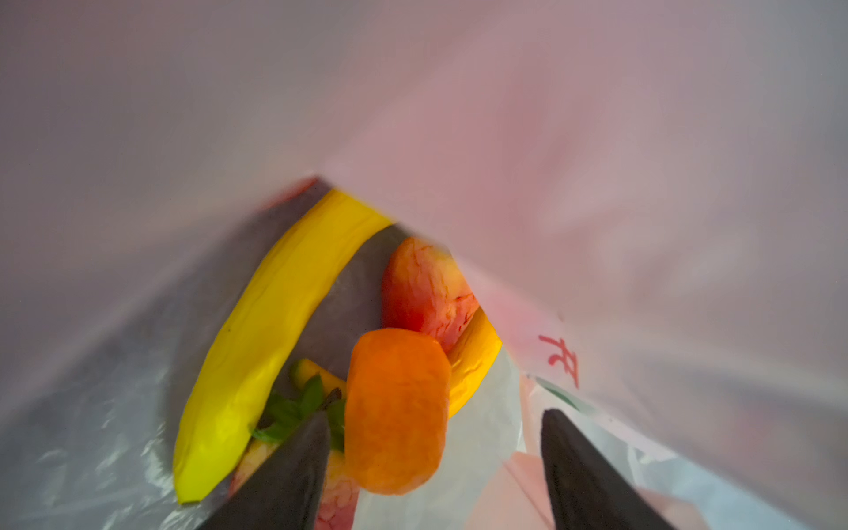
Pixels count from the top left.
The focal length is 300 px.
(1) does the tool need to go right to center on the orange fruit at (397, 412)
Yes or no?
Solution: No
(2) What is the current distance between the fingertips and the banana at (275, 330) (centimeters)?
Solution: 6.8 centimeters
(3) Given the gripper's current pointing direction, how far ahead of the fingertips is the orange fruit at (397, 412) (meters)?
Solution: 0.012 meters
